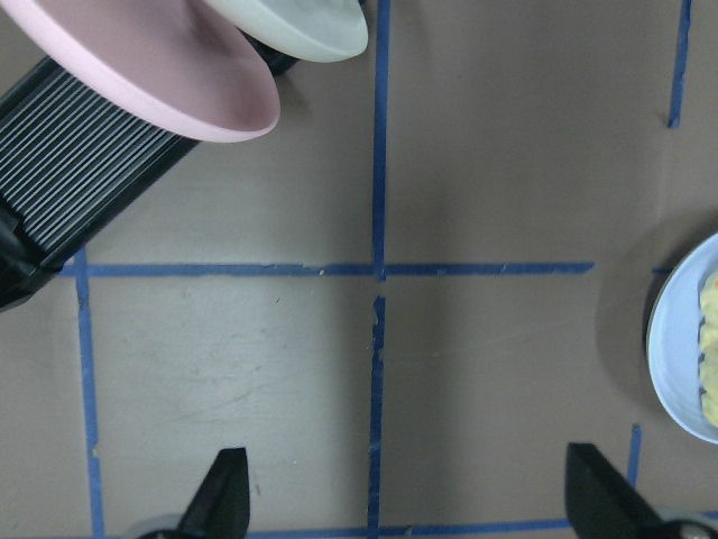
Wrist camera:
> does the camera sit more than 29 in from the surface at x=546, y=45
no
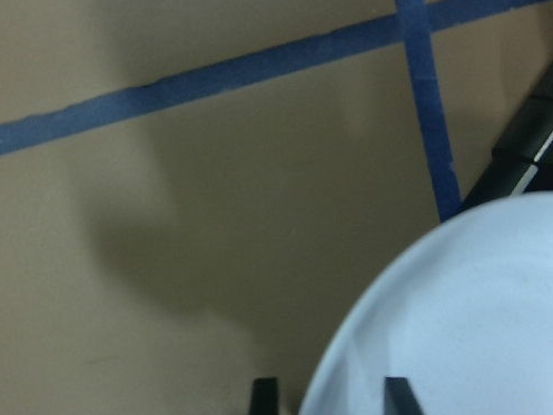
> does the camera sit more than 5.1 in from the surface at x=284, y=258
yes
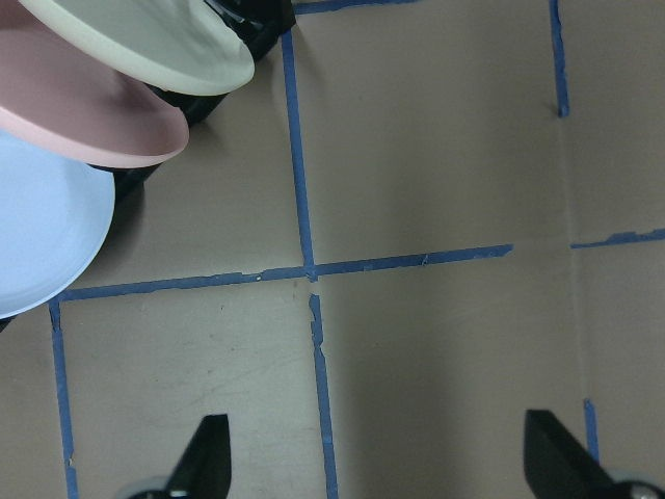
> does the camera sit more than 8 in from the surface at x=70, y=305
yes
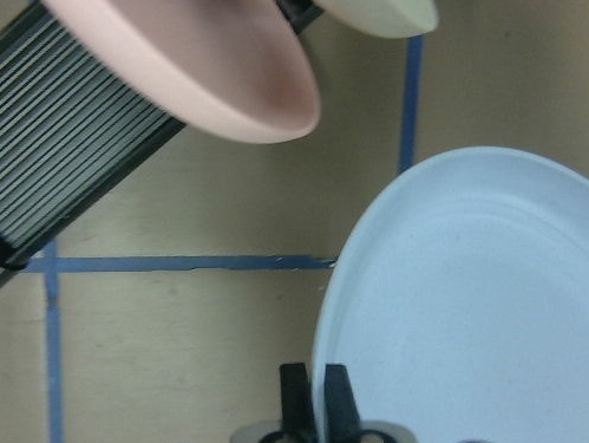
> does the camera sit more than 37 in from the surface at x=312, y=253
no
